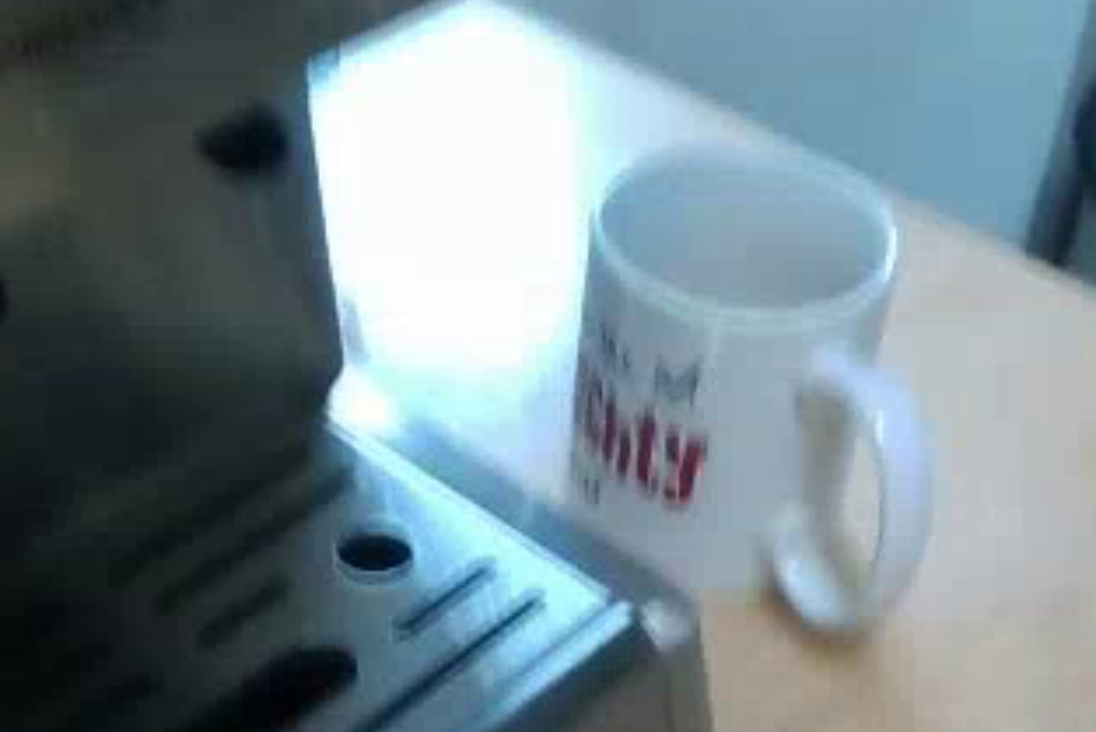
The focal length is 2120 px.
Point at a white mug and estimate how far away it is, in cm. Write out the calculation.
Pixel: (733, 390)
Endpoints: (742, 584), (778, 155)
Apparent span = sqrt((778 - 742)^2 + (584 - 155)^2) = 431 px
True span: about 11.5 cm
Distance = focal length * true span / apparent span = 2120 * 11.5 / 431 = 56.6 cm
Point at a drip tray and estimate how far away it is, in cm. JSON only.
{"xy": [313, 712], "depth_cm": 47.0}
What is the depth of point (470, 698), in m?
0.47
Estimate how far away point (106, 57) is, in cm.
29.3
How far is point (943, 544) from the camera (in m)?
0.61
